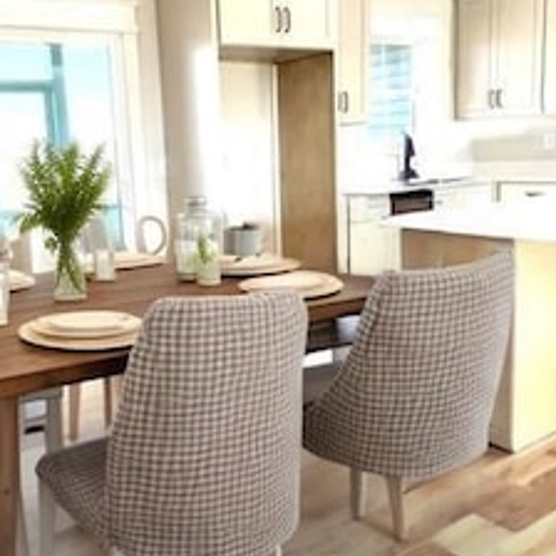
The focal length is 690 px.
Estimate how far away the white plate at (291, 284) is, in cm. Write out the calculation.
Endpoints: (242, 280), (343, 288)
Physical size ≈ 28.8 cm
Apparent size = √((343 - 242)² + (288 - 280)²) = 101 px
Distance from the camera = focal length · physical size / apparent size = 690 · 28.8 / 101 = 196.8 cm
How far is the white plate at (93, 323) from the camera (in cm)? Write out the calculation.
Endpoints: (31, 325), (141, 325)
Physical size ≈ 25.0 cm
Apparent size = 141 - 31 = 110 px
Distance from the camera = focal length · physical size / apparent size = 690 · 25.0 / 110 = 156.8 cm
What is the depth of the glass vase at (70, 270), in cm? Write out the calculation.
Endpoints: (78, 239), (78, 300)
Physical size ≈ 17.3 cm
Apparent size = 300 - 239 = 61 px
Distance from the camera = focal length · physical size / apparent size = 690 · 17.3 / 61 = 195.7 cm
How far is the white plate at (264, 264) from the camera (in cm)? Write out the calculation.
Endpoints: (220, 266), (299, 263)
Physical size ≈ 25.6 cm
Apparent size = √((299 - 220)² + (266 - 263)²) = 79 px
Distance from the camera = focal length · physical size / apparent size = 690 · 25.6 / 79 = 223.6 cm
